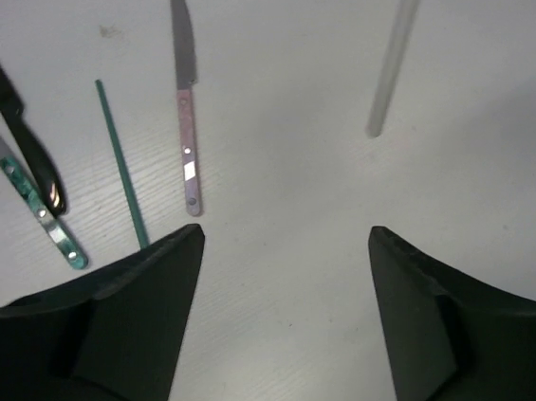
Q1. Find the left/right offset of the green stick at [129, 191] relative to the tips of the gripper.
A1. 14.2 cm left, approximately.

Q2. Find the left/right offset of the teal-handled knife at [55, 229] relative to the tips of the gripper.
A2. 19.8 cm left, approximately.

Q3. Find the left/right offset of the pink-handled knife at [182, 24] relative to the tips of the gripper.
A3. 10.7 cm left, approximately.

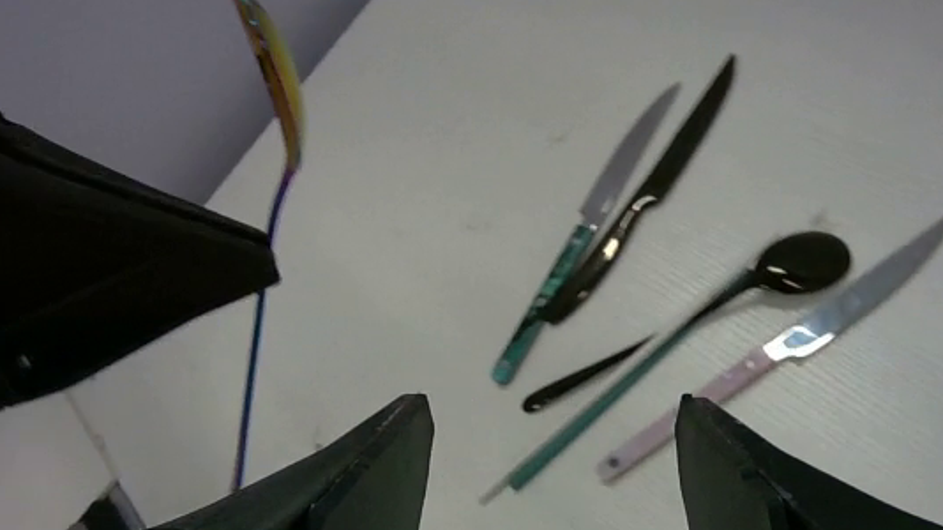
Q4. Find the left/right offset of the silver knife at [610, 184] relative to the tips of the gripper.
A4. 3.8 cm right, approximately.

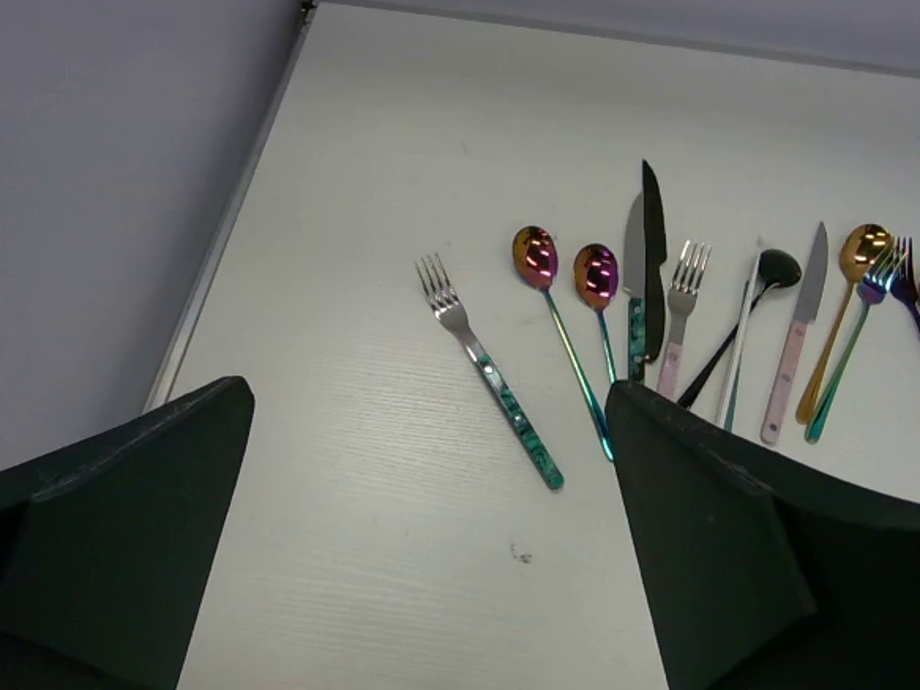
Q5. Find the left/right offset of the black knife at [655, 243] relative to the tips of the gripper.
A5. 18.6 cm right, approximately.

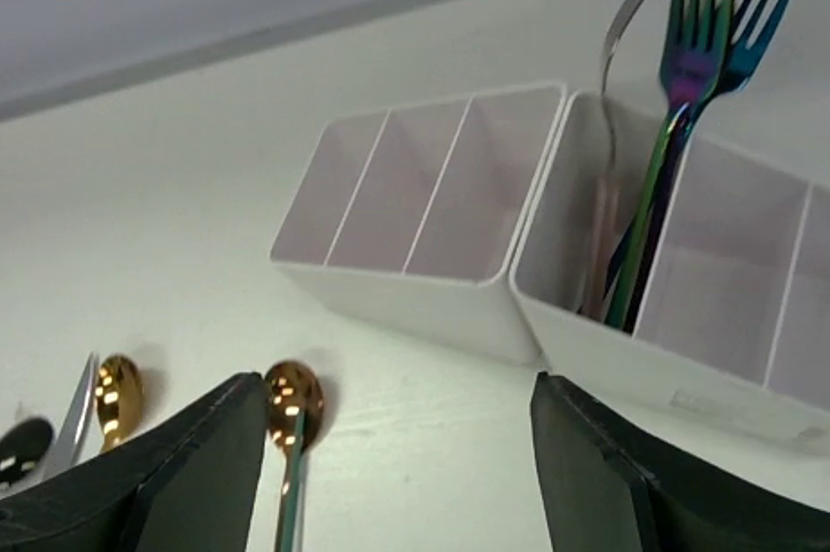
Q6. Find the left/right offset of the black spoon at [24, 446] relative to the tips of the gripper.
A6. 24.2 cm left, approximately.

